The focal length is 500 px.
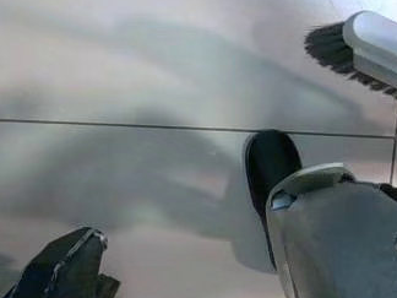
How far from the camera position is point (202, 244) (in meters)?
0.660

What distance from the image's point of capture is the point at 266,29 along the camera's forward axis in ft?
2.052

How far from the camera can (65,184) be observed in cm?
65.5

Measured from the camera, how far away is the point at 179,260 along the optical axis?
662 mm

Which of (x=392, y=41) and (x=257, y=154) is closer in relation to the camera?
(x=392, y=41)

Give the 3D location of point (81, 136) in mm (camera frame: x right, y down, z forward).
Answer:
(-148, -15, 645)

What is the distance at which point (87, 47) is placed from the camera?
63.0cm

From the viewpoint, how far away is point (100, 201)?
2.153 ft

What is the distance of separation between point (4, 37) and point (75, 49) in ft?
0.289

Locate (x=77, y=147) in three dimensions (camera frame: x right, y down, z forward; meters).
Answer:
(-0.154, -0.001, 0.647)

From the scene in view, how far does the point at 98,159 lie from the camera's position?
650 millimetres

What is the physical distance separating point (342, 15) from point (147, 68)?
25.0 cm

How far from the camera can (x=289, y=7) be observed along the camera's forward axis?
0.621 m

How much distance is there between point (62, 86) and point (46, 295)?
585 mm

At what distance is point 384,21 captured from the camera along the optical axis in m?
0.524

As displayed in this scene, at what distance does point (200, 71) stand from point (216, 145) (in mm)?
95

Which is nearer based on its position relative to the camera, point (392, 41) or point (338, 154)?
point (392, 41)

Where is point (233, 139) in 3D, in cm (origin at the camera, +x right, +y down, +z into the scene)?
(4.5, -1.3, 64.5)

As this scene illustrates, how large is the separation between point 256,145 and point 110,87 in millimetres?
196

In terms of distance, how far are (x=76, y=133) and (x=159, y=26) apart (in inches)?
6.69
